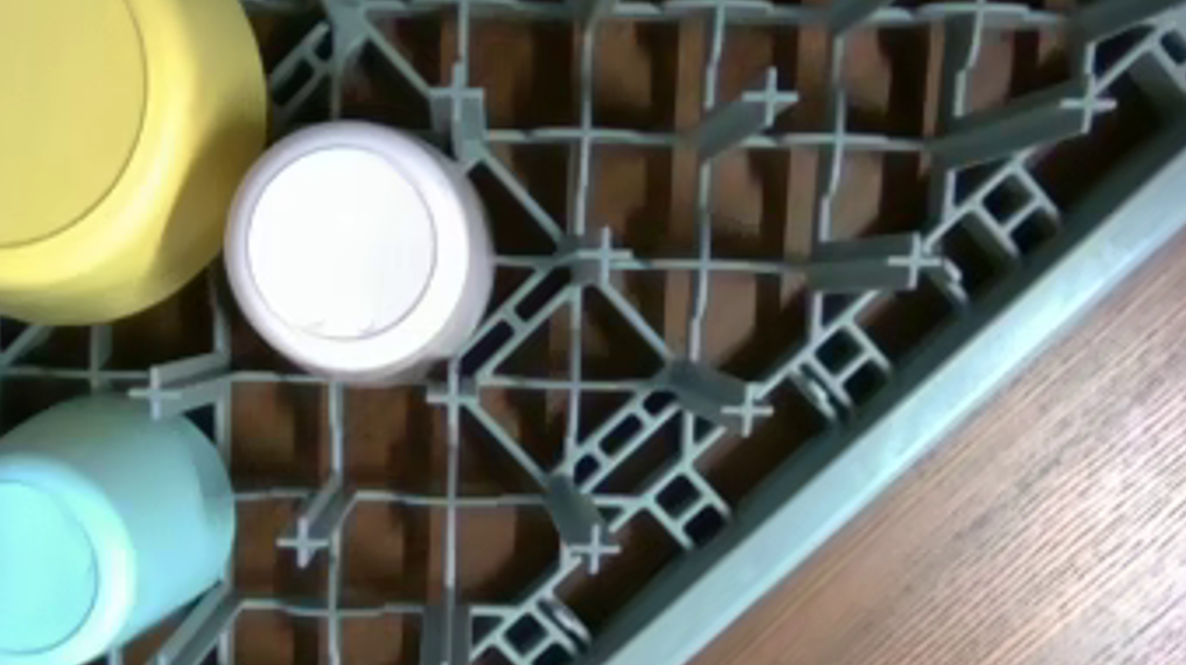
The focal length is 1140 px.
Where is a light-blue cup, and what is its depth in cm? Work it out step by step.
Location: (71, 537)
Edges: (6, 434), (138, 632)
Apparent size = sqrt((138 - 6)**2 + (632 - 434)**2) = 238 px
True size ~ 6.0 cm
Distance = focal length * true size / apparent size = 1140 * 6.0 / 238 = 28.7 cm
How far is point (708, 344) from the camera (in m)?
0.364
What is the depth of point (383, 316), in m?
0.267
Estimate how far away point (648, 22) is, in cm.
34.7
